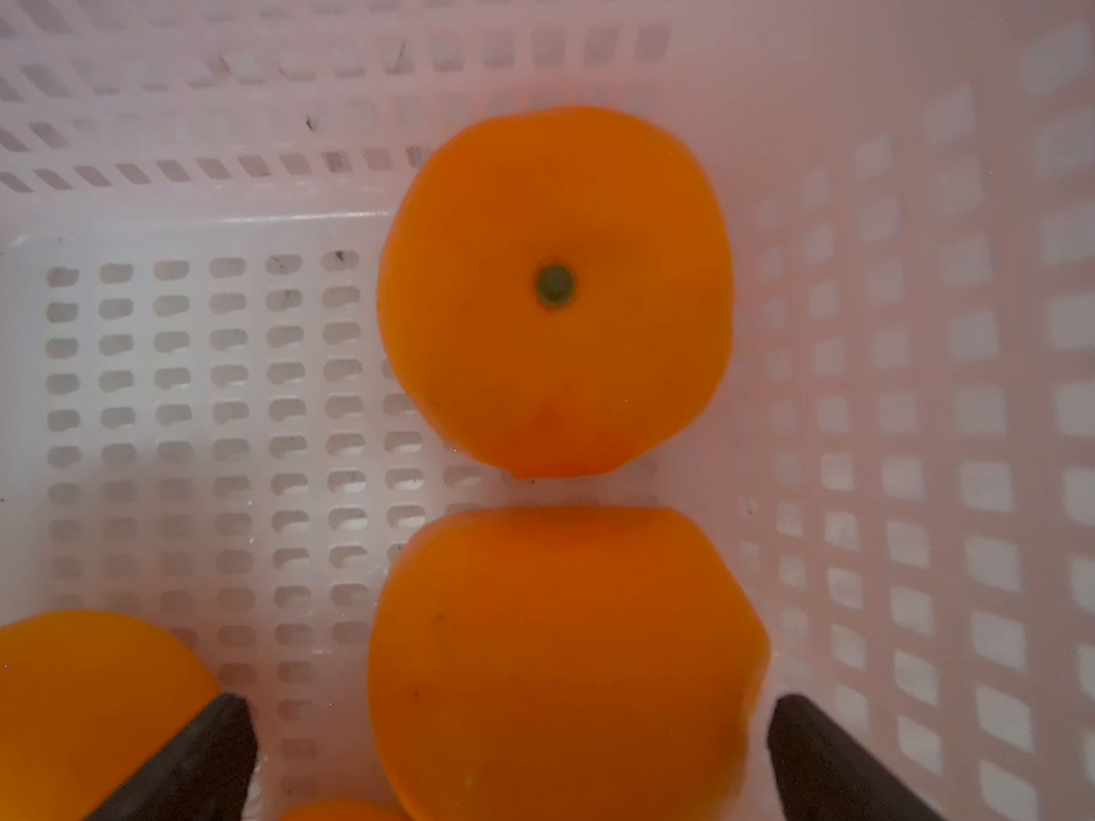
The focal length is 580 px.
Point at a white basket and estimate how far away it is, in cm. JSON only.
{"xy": [78, 116], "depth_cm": 13.1}
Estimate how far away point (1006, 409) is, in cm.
8.1
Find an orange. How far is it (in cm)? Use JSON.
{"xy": [555, 264], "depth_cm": 10.2}
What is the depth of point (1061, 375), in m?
0.07
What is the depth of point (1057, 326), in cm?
7.4
